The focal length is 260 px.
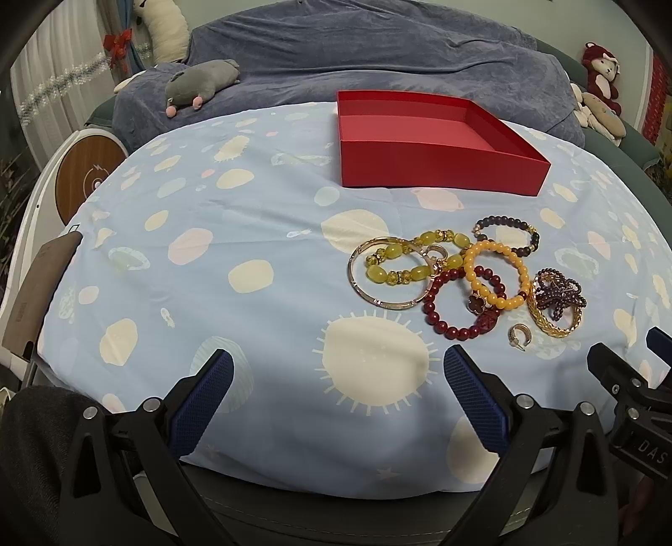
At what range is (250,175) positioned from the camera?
270mm

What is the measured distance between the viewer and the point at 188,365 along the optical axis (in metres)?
0.138

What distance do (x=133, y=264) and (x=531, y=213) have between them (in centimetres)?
41.1

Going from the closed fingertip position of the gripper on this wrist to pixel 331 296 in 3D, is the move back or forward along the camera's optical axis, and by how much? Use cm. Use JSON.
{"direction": "forward", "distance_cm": 3.8}

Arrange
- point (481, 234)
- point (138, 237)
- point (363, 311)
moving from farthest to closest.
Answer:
point (138, 237), point (481, 234), point (363, 311)

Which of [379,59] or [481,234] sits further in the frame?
[379,59]

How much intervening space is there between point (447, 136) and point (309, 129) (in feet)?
0.697

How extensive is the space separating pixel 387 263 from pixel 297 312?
0.072m

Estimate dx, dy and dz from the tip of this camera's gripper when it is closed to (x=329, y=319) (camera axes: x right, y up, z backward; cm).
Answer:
(-0.5, 0.6, -2.7)

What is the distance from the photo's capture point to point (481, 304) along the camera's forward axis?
0.503 feet

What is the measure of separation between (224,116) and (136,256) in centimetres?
43.3

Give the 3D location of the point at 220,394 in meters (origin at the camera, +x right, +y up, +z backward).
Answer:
(-0.050, -0.052, -0.094)

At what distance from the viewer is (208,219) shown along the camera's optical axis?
0.749 ft

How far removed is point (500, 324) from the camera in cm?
14.6

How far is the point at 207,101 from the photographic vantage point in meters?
0.795

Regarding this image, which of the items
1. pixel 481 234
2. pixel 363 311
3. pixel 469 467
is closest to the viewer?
pixel 469 467

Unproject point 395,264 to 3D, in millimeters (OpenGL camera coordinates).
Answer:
(42, 6, -183)

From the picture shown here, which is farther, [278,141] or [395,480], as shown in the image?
[278,141]

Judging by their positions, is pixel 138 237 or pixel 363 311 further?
pixel 138 237

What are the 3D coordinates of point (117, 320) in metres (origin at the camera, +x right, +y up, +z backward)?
(-0.185, -0.040, -0.158)

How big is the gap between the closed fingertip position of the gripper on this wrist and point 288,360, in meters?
0.033

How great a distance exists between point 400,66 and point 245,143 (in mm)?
1098

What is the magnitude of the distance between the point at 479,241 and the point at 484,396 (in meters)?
0.156

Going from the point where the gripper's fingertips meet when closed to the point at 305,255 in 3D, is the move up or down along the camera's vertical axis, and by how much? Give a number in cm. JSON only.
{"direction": "up", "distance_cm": 4.8}

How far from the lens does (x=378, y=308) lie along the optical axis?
0.528 ft

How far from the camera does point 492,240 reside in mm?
185

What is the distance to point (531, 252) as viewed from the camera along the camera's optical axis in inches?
7.22
